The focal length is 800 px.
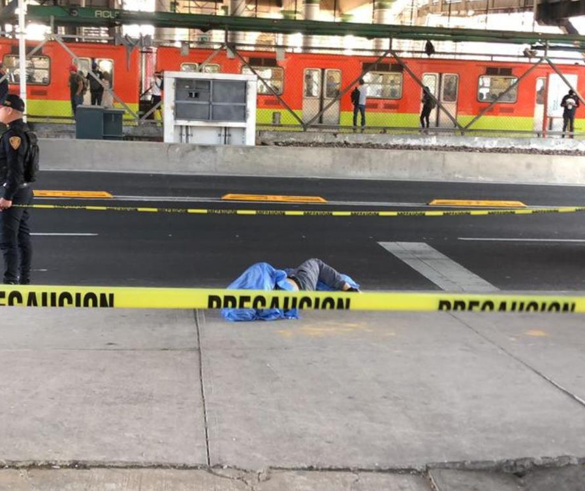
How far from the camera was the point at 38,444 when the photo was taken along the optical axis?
431cm

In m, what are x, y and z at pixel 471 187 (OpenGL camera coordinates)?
(4.25, 1.38, -19.12)

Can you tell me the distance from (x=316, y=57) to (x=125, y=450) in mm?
24058

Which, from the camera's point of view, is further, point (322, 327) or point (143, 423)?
point (322, 327)

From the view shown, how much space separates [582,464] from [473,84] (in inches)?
1002

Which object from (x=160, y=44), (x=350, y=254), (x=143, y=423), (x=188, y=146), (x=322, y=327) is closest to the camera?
(x=143, y=423)

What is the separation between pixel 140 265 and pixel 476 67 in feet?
70.6

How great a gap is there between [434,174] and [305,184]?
149 inches

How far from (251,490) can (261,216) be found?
9611 millimetres

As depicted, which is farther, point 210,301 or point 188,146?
point 188,146

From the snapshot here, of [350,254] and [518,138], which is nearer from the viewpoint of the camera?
[350,254]

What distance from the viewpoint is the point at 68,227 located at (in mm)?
11736

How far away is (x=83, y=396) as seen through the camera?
16.5 feet

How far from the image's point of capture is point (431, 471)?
421 centimetres

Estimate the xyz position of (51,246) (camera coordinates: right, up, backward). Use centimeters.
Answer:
(-312, -1, -1035)

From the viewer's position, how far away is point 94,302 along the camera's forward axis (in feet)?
15.1

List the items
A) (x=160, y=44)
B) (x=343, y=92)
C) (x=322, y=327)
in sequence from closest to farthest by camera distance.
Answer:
(x=322, y=327), (x=343, y=92), (x=160, y=44)

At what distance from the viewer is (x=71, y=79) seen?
2432 cm

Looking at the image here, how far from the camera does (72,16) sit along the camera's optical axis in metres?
22.4

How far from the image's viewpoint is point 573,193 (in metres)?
18.7

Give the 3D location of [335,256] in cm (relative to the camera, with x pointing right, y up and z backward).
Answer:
(56, -14, -1036)

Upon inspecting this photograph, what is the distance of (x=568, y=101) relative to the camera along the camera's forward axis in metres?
27.4

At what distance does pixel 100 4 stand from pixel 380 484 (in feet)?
117
